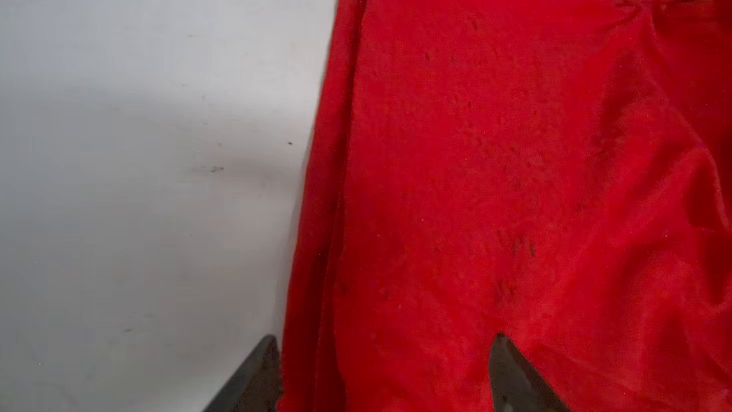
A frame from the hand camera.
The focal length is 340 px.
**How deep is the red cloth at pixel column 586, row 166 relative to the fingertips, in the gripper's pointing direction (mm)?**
114mm

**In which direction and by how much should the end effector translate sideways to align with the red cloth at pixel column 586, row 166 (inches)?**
Right 4.9in

